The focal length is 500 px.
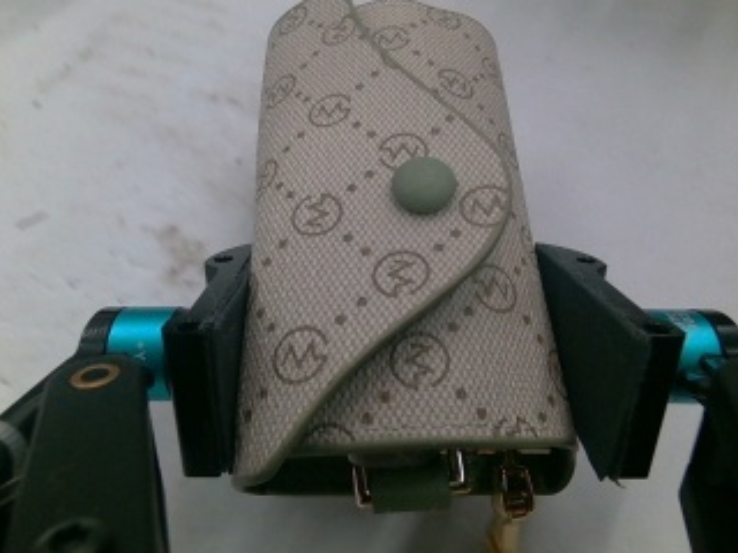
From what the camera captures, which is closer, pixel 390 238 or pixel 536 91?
pixel 390 238

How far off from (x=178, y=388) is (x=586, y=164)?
141mm

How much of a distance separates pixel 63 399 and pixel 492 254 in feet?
0.219

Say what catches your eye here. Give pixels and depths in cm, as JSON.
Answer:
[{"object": "pouch", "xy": [386, 286], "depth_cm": 7.9}]

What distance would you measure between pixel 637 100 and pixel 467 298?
0.140 meters

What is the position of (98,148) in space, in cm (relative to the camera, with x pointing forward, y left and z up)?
(15.6, 8.6, 4.1)

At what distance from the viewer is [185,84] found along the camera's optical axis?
173 mm

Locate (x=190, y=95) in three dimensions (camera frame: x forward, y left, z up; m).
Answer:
(0.170, 0.061, 0.062)

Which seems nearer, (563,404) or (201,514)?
(563,404)

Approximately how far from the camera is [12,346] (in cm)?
12.1

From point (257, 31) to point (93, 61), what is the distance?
0.198ft

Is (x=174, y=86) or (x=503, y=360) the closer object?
(x=503, y=360)

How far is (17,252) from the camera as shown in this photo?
136mm

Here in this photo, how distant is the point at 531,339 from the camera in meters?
0.083

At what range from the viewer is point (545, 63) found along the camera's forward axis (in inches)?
7.30

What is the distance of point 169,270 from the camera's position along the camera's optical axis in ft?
0.441

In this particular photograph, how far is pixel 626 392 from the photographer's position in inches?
2.78

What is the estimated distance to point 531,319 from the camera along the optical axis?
0.085 meters
